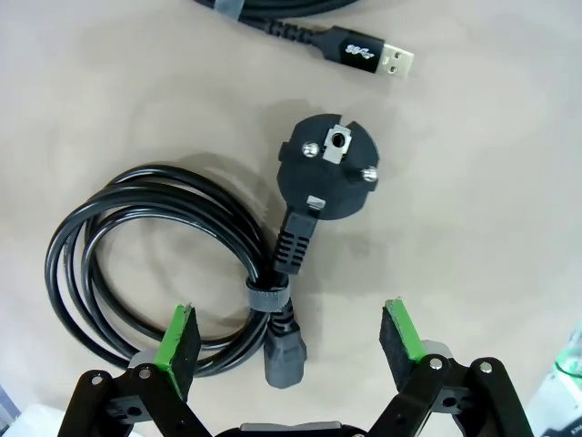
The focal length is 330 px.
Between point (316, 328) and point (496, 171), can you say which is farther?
point (316, 328)

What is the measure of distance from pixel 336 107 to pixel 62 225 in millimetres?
133

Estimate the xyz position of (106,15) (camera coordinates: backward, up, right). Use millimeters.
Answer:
(-117, 100, -87)

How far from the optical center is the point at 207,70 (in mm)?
128

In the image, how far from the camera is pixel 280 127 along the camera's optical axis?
137mm

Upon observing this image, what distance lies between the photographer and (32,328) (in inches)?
8.00

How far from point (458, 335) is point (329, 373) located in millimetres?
86

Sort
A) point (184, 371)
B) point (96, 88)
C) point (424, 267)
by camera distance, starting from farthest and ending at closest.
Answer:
point (424, 267), point (96, 88), point (184, 371)

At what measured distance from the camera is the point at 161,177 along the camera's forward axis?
144 mm

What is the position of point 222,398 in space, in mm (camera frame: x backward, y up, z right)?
(-212, -125, -49)

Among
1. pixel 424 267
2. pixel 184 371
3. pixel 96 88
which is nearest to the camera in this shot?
pixel 184 371

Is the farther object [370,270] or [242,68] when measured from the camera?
[370,270]

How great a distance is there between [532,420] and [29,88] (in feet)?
2.391

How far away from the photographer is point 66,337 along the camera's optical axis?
0.660 feet

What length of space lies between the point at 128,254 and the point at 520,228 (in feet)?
0.710

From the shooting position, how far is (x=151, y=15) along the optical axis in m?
0.118

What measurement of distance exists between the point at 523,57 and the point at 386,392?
0.221 metres

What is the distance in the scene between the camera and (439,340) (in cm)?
18.2

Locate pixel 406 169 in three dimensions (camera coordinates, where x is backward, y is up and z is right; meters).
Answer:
(-0.142, 0.025, 0.053)

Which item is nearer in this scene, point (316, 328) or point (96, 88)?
point (96, 88)

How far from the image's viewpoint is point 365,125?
0.444ft

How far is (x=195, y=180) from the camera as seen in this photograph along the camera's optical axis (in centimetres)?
14.2

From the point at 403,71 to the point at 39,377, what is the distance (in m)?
0.381
